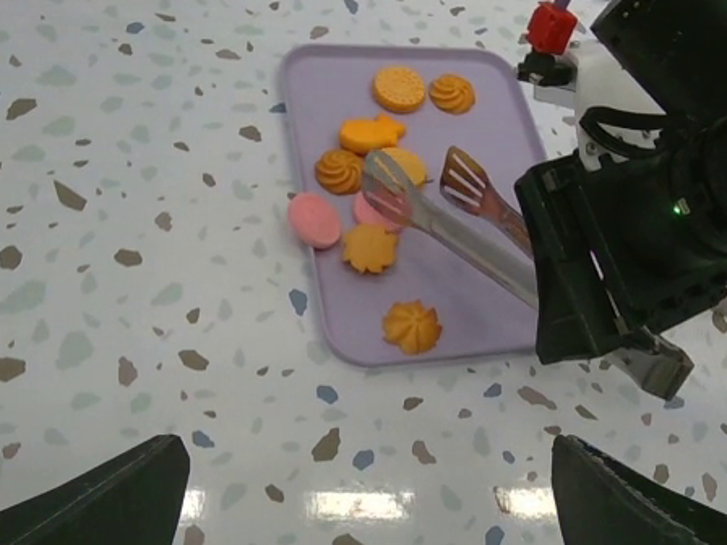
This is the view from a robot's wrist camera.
need width of the cookie seen at (400, 90)
Report lengths in metres.
0.046

Estimate how far from the lens the lilac tray is. Report lengths in metres.
0.555

How far does the camera sit from the cookie seen at (400, 90)? Report lengths in metres.
0.551

